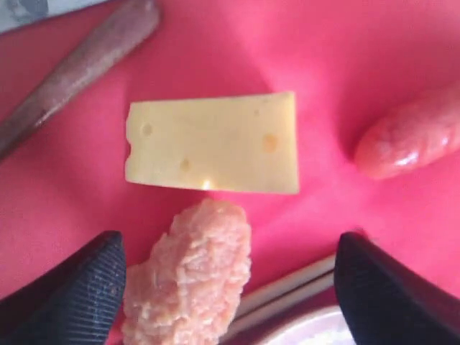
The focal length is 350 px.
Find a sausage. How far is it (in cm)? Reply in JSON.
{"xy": [410, 140], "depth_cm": 14.2}
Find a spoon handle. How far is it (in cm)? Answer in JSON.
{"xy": [80, 65], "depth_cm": 13.2}
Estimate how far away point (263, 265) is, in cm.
15.2
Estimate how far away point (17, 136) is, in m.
0.128
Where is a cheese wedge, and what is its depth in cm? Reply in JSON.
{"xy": [212, 144], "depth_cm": 12.1}
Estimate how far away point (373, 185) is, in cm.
16.2
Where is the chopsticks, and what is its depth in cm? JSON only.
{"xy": [287, 291], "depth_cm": 14.9}
